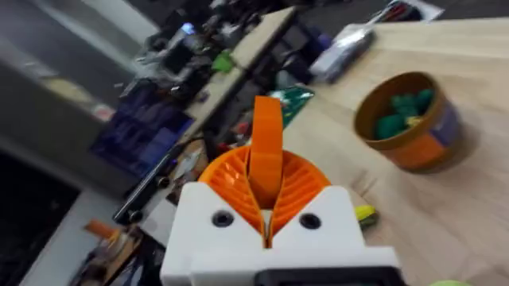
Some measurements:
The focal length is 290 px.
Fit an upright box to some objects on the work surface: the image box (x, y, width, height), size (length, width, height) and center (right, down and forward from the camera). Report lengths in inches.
1. brown round container: [354, 72, 106, 99], [5.0, 5.0, 4.0], [9.6, -0.9, 17.7] in

